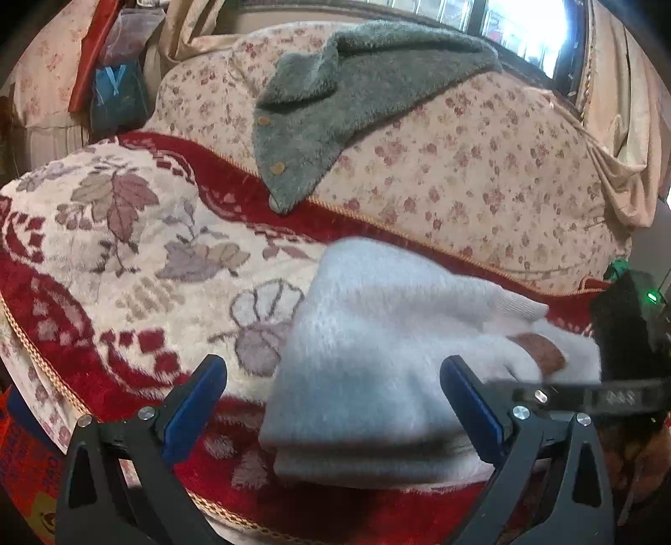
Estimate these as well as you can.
Point to a sofa blanket.
Answer: (126, 252)
Estimate the distance from the camera to pixel (205, 457). Roughly is fine. Write numbers in words.
Answer: thirteen centimetres
